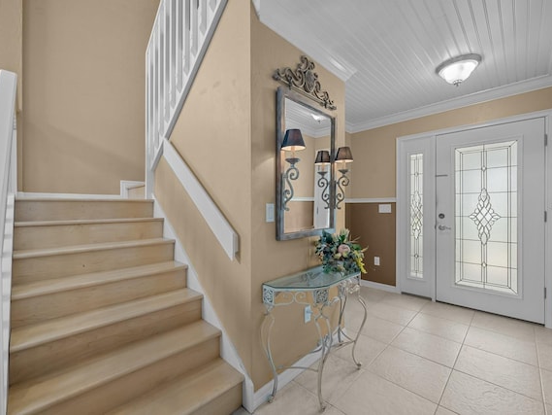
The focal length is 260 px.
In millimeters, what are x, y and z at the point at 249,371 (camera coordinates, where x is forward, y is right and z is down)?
(1613, -159, 1003)

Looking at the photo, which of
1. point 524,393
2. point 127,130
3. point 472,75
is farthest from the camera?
point 127,130

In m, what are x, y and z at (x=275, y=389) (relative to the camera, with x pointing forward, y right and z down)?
(1.69, -0.01, 1.16)

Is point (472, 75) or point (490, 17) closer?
point (490, 17)

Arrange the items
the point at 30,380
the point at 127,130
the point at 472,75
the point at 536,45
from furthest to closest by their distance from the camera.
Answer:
the point at 127,130 → the point at 472,75 → the point at 536,45 → the point at 30,380

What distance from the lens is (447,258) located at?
3222mm

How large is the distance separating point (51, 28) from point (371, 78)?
3.35 m

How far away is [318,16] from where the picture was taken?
71.4 inches

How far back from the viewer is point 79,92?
2923 mm

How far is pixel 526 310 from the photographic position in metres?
2.73

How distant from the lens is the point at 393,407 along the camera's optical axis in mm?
1603

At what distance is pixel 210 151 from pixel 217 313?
3.71 ft

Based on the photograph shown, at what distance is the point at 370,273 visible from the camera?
394 centimetres

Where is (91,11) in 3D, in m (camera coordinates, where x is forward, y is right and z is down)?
(3.01, -2.10, -2.23)

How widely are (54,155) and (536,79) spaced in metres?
4.99

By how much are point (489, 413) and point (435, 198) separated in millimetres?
2317

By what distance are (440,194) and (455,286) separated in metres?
1.11

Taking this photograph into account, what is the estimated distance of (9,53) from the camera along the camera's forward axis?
8.07ft

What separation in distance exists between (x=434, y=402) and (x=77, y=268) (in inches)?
95.8

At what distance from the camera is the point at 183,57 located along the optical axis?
6.81 ft

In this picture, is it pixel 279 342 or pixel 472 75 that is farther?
pixel 472 75

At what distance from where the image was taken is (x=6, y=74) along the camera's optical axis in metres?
1.33

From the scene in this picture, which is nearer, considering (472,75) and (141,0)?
(472,75)
